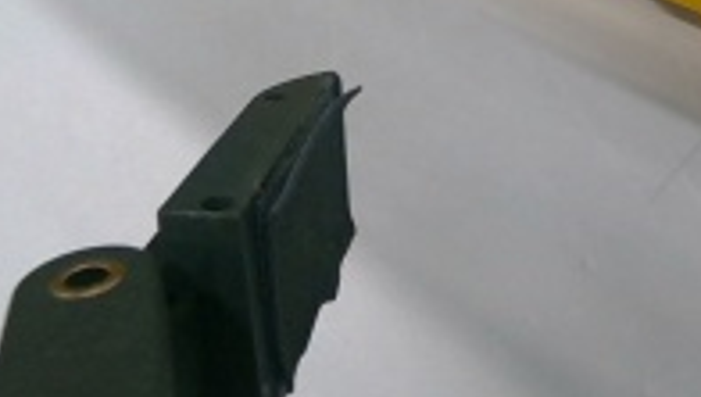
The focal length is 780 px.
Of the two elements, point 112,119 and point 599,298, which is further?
point 112,119

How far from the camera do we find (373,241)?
9.21 inches

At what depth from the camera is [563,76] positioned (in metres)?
0.26

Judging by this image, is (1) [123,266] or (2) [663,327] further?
(2) [663,327]

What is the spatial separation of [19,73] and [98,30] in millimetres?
33

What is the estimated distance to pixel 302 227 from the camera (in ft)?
0.29

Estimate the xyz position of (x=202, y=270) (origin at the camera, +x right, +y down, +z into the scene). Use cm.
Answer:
(-1.3, 0.7, 7.8)

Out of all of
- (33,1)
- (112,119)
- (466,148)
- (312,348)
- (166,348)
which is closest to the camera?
(166,348)

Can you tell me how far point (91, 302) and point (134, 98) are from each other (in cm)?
23.9

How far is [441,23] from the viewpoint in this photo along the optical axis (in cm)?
29.2

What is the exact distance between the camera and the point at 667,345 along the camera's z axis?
19.2cm

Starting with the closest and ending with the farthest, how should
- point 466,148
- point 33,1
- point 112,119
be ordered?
point 466,148
point 112,119
point 33,1

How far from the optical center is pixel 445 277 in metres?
0.22

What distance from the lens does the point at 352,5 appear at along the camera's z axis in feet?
1.02

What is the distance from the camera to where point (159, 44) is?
1.046ft

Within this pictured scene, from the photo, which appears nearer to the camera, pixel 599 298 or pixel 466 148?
pixel 599 298

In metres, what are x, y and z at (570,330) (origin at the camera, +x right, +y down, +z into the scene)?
(0.057, 0.035, 0.201)

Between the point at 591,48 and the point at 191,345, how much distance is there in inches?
8.69

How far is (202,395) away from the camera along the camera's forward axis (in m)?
0.08

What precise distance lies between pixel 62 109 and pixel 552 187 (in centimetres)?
18.2

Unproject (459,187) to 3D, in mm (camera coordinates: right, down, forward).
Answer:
(34, -3, 240)

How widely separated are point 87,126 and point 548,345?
18.2 cm

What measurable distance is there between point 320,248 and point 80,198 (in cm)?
19.6
